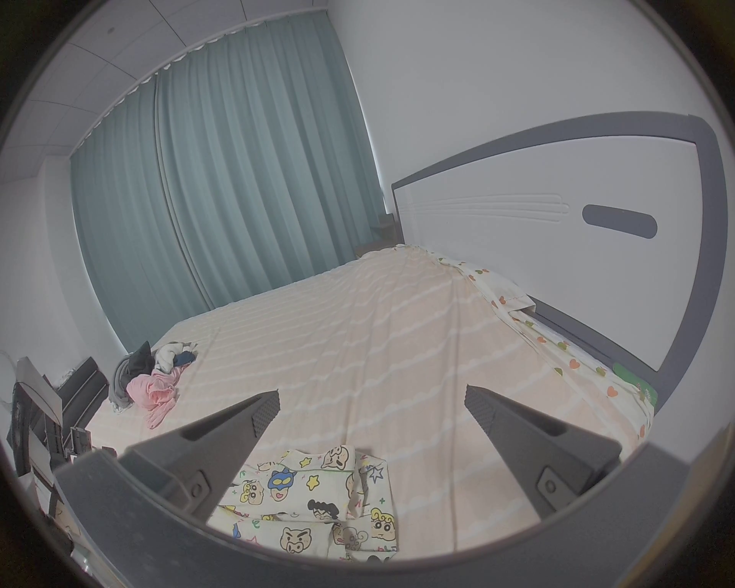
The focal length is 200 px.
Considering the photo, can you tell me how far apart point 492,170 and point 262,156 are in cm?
156.3

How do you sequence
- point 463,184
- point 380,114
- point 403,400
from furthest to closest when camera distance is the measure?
point 380,114
point 463,184
point 403,400

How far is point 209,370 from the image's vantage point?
0.575 m

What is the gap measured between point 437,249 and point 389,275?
0.401 meters

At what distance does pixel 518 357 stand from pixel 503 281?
25.6 cm

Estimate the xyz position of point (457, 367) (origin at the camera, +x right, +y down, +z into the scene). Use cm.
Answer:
(16.5, 13.4, 33.1)

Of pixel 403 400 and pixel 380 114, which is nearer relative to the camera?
pixel 403 400

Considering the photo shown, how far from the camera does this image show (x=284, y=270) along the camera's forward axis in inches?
61.69

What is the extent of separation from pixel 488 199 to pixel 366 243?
130.3 centimetres

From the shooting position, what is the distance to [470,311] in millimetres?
418

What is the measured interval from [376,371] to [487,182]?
0.607 meters

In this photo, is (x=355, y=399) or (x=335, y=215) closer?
(x=355, y=399)

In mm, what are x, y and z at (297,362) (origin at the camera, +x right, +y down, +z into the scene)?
(-197, 192, 524)

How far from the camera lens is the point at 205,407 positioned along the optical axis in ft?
1.349

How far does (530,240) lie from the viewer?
0.413m

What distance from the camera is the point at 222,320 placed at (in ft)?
3.376

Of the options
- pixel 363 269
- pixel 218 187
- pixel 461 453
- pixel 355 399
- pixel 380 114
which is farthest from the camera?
pixel 218 187

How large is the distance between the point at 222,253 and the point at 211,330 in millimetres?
773

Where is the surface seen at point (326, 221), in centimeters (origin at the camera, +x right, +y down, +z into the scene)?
(-33.5, -59.7, 154.8)

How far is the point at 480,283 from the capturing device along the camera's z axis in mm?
475

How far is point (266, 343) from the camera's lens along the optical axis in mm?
665

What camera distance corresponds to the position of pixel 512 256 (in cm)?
49.1

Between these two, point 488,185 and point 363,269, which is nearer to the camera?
point 488,185
